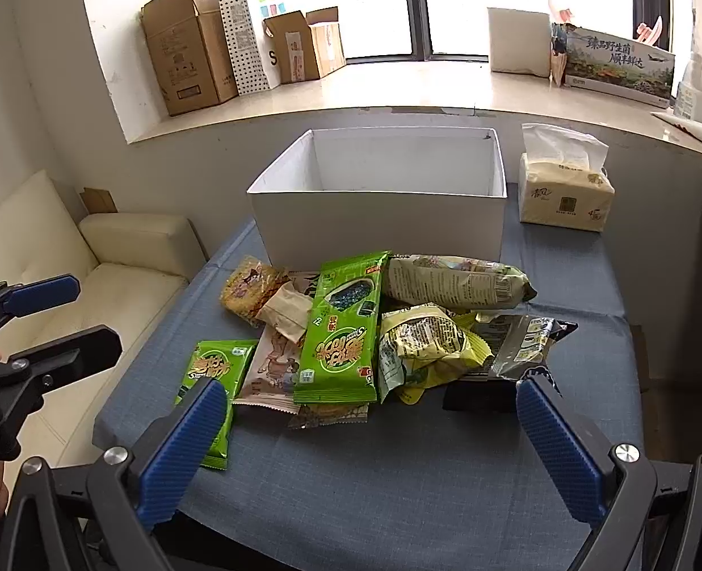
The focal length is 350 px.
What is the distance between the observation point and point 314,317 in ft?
1.067

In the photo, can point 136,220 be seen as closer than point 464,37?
No

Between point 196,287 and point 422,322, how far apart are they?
34.4 cm

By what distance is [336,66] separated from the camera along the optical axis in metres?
0.907

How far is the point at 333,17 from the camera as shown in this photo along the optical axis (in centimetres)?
86.0

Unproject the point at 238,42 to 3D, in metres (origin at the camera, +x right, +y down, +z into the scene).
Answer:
(-0.318, -0.658, 0.751)

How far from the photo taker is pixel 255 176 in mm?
742

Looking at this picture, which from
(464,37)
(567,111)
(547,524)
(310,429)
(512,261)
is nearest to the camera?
(547,524)

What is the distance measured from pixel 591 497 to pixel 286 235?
40.4 centimetres

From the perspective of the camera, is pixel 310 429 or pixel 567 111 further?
pixel 567 111

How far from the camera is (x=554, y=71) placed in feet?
1.956

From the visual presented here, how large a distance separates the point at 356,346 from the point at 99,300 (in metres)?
1.053

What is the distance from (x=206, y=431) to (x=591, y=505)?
0.358 ft

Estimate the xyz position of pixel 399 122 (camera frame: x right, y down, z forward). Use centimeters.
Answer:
(8.2, -28.0, 55.0)

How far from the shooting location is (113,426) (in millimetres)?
314

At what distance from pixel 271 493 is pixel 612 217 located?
675 mm

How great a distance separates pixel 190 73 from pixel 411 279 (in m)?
0.907

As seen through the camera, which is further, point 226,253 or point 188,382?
point 226,253

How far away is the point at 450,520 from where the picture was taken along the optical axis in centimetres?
21.8

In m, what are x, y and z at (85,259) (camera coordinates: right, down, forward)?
(-1.038, -0.095, 1.071)

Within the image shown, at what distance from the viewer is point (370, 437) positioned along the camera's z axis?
11.16 inches

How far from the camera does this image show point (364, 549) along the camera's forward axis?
212 millimetres

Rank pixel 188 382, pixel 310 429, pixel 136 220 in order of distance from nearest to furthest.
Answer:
pixel 310 429 → pixel 188 382 → pixel 136 220
